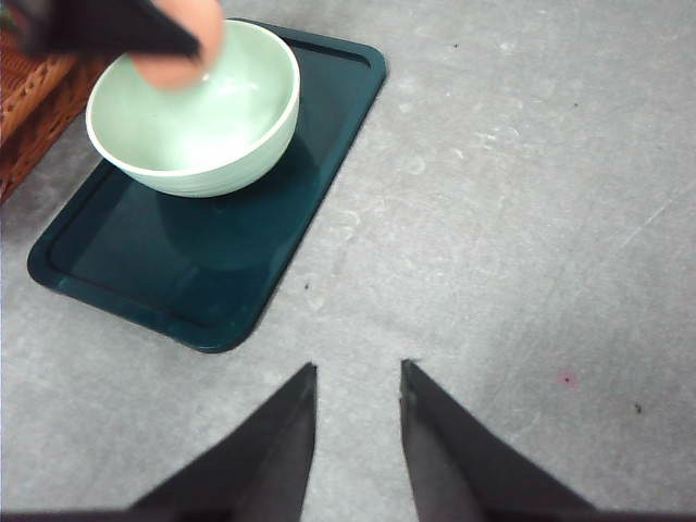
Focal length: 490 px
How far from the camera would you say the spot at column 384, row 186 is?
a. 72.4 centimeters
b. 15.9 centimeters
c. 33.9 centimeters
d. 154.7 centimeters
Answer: c
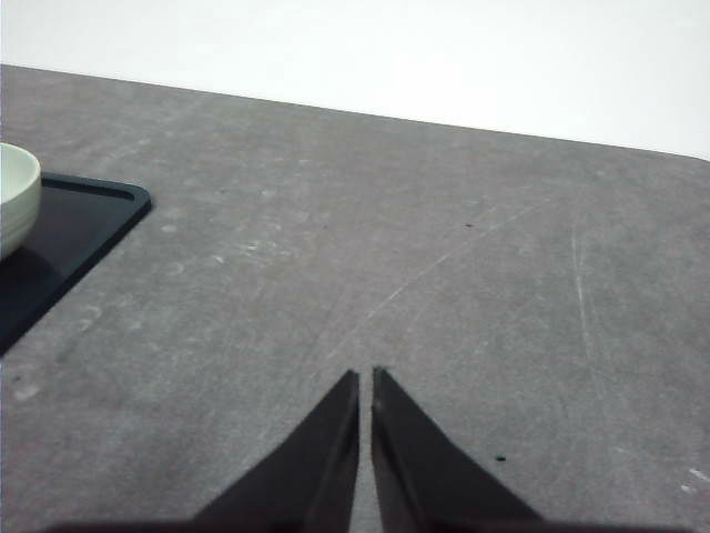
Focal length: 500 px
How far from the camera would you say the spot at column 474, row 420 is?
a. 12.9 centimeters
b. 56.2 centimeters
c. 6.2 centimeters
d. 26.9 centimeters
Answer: d
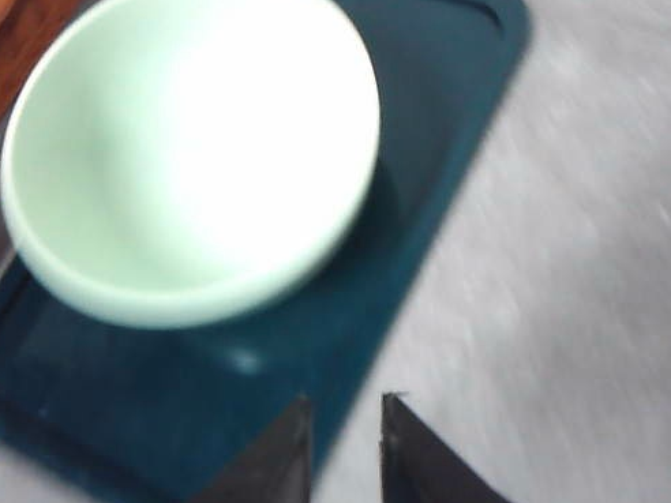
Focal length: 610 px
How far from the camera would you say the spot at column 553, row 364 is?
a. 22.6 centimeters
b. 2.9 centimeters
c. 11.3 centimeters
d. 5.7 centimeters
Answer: a
